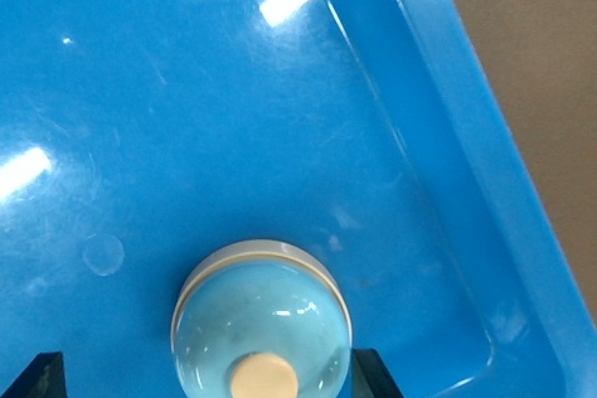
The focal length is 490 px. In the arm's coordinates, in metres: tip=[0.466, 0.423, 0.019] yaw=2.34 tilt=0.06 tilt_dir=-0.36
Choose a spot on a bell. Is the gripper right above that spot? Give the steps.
Bell: pixel (262, 336)
Spot straight below the gripper: (207, 359)
Offset right in the picture ≈ 0.019 m
Offset up in the picture ≈ 0.015 m
Picture right, in the arm's axes = (cos(yaw), sin(yaw)) = (cos(2.34), sin(2.34)) = (-0.696, 0.718)
Picture up, in the arm's axes = (-sin(yaw), cos(yaw)) = (-0.718, -0.696)
Move = offset right * picture right + offset up * picture up = 0.019 * (-0.696, 0.718) + 0.015 * (-0.718, -0.696) = (-0.024, 0.003) m
Target = tip + move = (0.466, 0.423) + (-0.024, 0.003) = (0.442, 0.426) m
Distance to move = sqrt((-0.024)^2 + 0.003^2) = 0.024 m
Lined up (within 0.02 m)? 0.024 >= 0.02, so no
